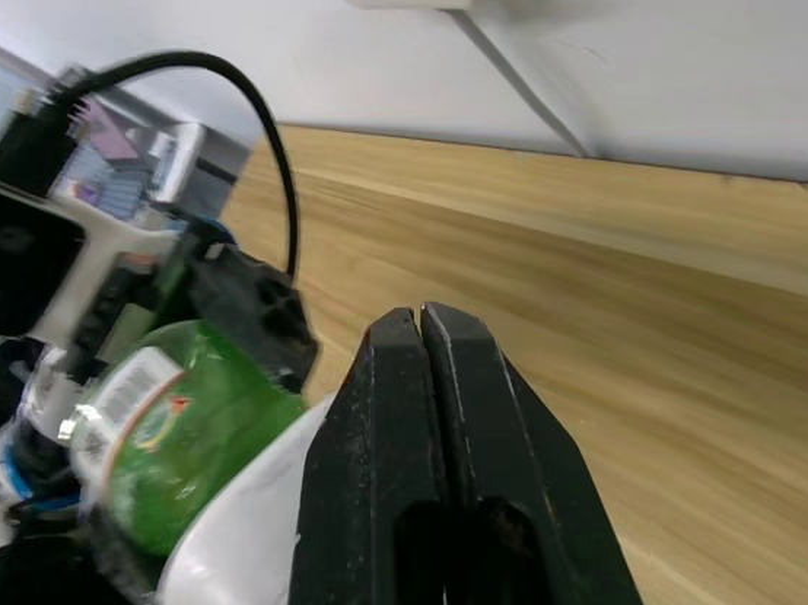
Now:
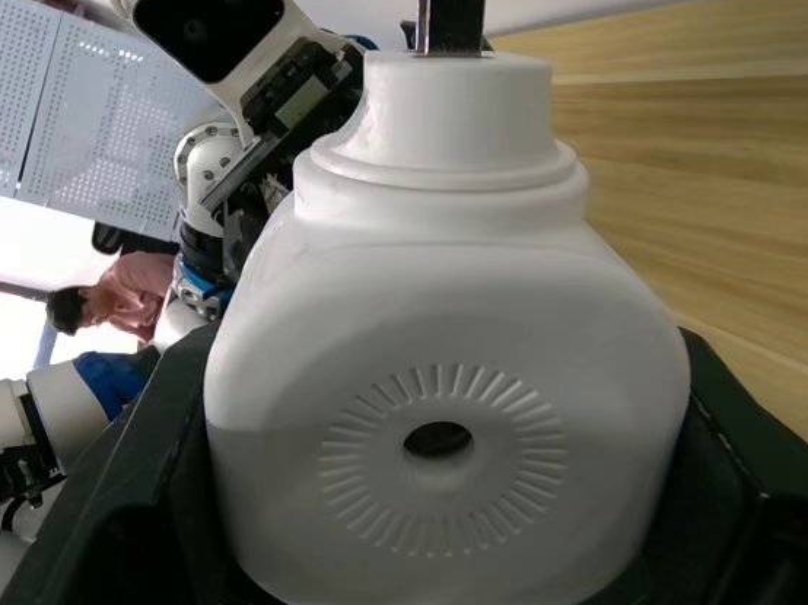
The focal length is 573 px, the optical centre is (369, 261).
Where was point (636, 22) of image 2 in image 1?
[444, 153]
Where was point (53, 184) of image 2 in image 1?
out of view
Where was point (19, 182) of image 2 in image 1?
out of view
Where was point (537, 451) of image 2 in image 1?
out of view
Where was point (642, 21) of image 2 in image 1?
[449, 153]
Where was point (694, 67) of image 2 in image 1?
[485, 207]
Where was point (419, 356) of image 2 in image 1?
out of view
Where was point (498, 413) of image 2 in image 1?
out of view
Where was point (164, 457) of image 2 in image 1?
on the gripper
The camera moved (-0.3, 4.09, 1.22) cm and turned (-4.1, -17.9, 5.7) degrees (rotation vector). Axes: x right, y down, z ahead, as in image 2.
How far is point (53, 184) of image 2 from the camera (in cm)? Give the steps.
Match in image 1: out of view, so can't triangulate
Estimated depth ≈ 132.6 cm
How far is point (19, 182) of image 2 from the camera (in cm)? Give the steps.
Match in image 1: out of view, so can't triangulate
Estimated depth ≈ 130.0 cm
